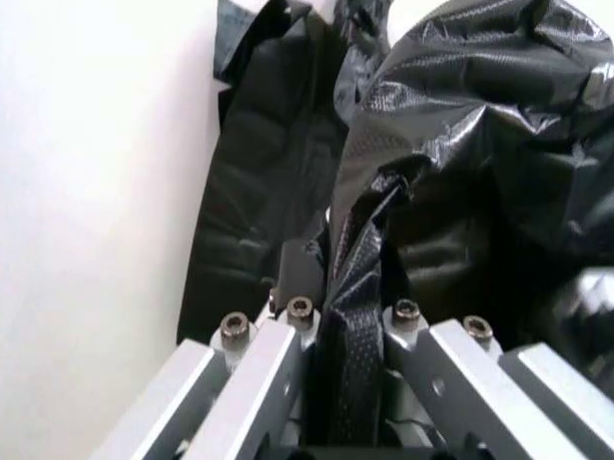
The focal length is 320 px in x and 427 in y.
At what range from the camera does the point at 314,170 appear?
406 millimetres

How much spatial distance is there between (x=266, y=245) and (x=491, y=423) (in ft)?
1.141

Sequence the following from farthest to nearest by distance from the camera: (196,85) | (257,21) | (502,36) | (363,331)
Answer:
(196,85) > (257,21) > (502,36) > (363,331)

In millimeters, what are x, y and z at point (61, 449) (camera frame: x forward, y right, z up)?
(394, -304, -204)

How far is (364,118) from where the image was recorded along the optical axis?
0.385 feet

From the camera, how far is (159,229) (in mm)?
388

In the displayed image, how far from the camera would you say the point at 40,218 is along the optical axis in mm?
336

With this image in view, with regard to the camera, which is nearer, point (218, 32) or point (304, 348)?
point (304, 348)

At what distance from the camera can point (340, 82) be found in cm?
34.6

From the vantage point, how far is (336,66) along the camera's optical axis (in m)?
0.352

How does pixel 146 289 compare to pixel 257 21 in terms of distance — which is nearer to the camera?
pixel 257 21

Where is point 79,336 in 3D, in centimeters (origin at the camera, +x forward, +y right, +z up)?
(37.5, -26.8, -9.4)

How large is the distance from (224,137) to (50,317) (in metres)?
0.250

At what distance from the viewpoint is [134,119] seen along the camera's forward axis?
13.89 inches

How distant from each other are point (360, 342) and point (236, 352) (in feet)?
0.115

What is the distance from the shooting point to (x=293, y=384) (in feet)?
0.283

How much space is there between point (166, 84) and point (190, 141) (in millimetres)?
52

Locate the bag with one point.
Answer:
(468, 142)
